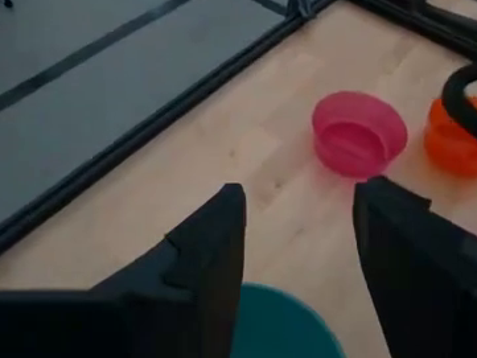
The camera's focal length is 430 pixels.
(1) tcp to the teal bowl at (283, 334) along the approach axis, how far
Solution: roughly 14.5 centimetres
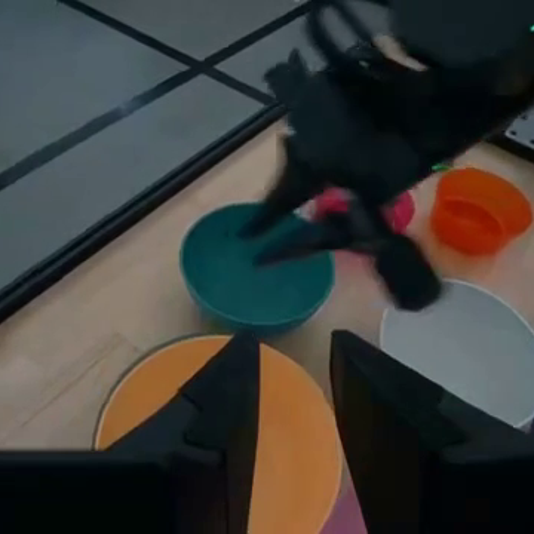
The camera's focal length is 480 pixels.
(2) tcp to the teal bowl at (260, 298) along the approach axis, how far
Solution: roughly 36.8 centimetres
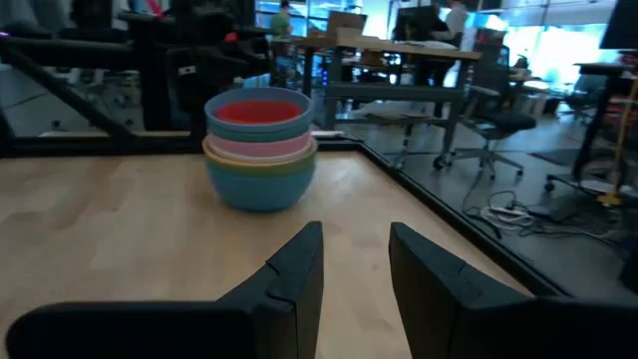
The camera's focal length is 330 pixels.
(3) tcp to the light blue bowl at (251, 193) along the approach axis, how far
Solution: roughly 32.9 centimetres
